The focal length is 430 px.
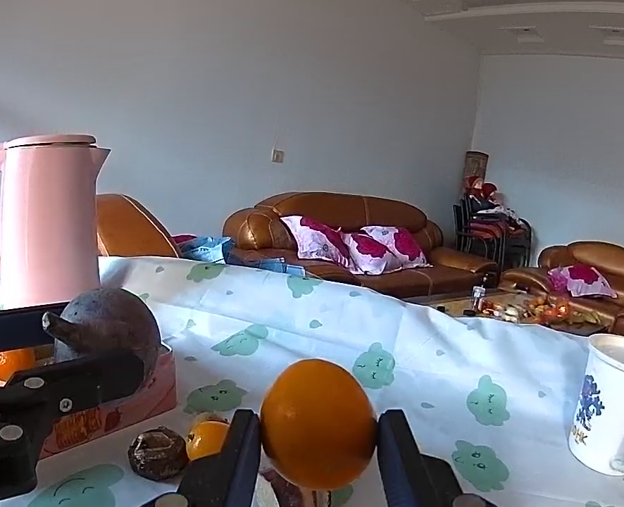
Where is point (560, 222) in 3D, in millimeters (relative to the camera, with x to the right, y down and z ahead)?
(2454, -379, 3786)

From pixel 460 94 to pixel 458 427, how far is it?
4.682m

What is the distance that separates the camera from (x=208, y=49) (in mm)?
2658

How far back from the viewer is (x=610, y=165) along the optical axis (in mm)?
3379

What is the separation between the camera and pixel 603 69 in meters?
3.348

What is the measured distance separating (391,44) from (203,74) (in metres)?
1.863

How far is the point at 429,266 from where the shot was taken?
3253mm

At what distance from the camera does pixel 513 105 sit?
163.82 inches

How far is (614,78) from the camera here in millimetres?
3268

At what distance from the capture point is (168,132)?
2.614 meters

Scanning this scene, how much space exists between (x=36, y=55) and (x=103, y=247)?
5.281 feet

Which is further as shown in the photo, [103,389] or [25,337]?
[25,337]

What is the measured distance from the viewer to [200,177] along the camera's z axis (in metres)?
2.810

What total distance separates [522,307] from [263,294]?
1.852 metres

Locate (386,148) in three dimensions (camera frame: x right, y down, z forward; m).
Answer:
(0.661, -0.958, 3.792)

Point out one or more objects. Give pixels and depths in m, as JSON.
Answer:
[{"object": "small orange fruit", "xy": [207, 436], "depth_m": 0.236}, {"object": "white mug", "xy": [621, 414], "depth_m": 0.248}]

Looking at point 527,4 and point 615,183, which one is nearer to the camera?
point 527,4

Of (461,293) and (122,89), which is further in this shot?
(461,293)
